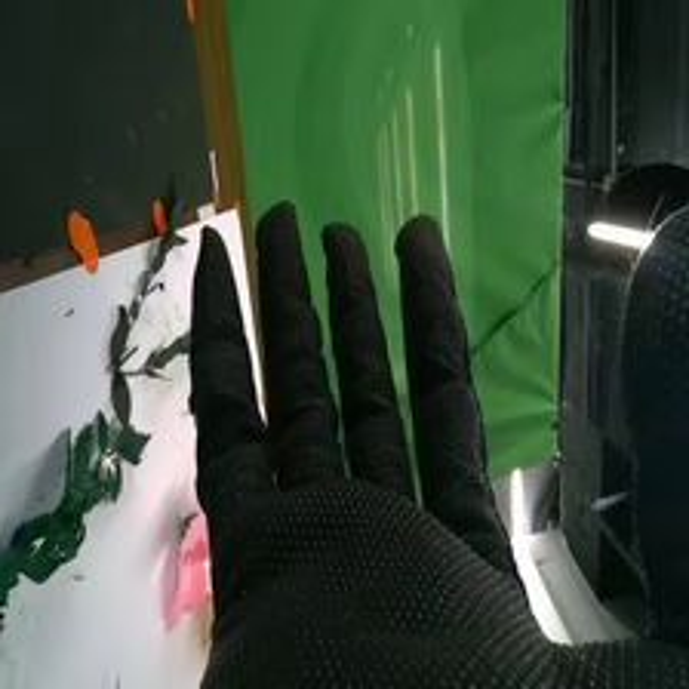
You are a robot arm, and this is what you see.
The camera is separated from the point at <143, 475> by 9 inches.
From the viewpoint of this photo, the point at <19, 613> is 6 inches away.
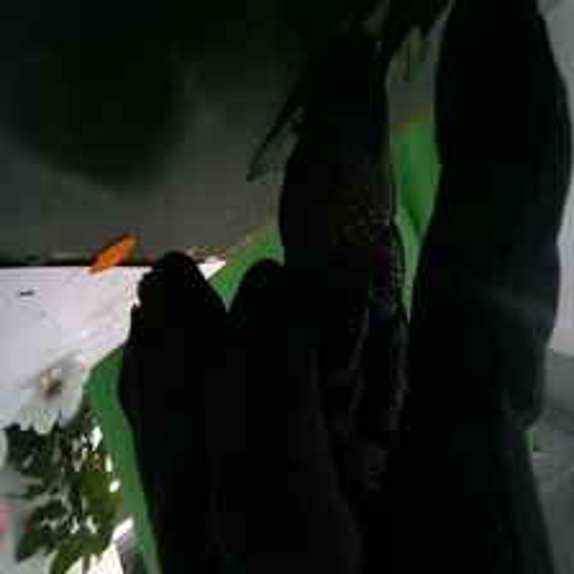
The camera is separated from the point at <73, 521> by 95 inches.
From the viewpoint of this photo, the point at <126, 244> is 5 inches away.
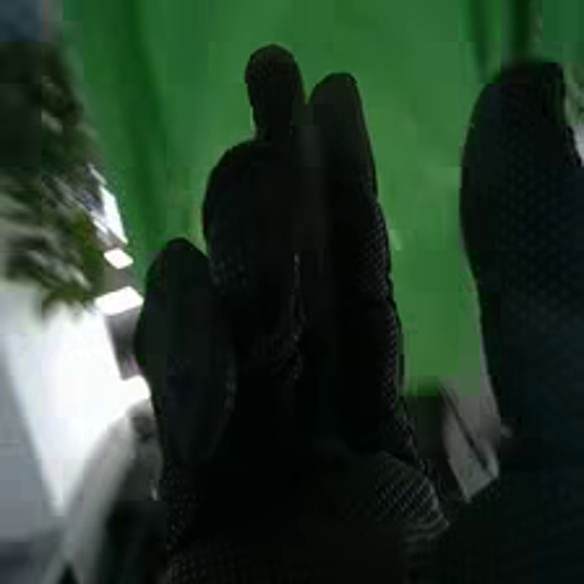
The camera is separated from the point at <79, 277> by 96 inches.
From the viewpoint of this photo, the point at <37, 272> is 89 inches away.
